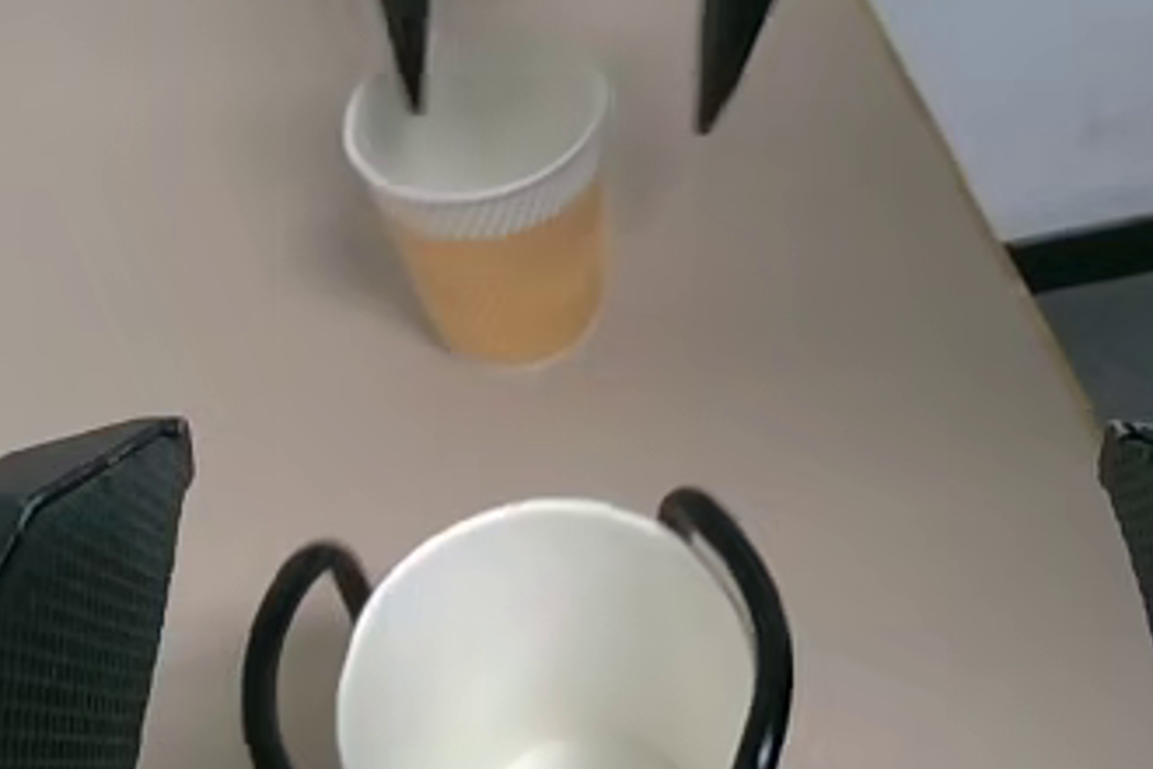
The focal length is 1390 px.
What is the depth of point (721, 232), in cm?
44.1
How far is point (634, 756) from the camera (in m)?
0.317
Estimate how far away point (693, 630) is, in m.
0.266
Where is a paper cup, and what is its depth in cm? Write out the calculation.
Position in the image: (480, 180)
Opposite edges: (473, 357), (480, 46)
Size in the image = √((480 - 473)² + (357 - 46)²) = 311 px
Physical size ≈ 9.1 cm
Distance = focal length × physical size / size in the image = 1390 × 9.1 / 311 = 40.7 cm
